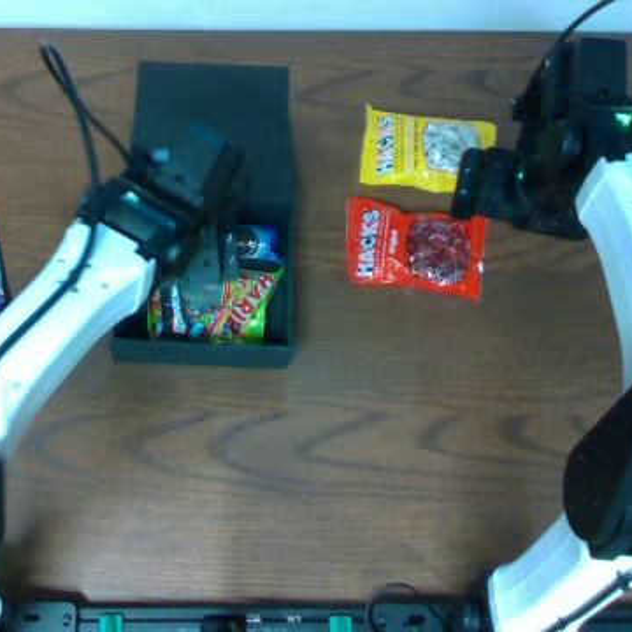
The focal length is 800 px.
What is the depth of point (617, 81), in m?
0.618
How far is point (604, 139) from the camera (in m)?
0.550
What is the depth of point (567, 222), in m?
0.738
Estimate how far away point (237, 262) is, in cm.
76.8
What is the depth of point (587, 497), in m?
0.495
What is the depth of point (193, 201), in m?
0.622
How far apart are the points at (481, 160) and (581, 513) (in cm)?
36.7
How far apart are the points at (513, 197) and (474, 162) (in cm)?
6.0
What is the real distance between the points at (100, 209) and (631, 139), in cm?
36.9
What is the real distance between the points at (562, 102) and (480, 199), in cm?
12.1
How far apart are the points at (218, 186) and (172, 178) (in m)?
0.042
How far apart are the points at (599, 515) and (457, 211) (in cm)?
36.3
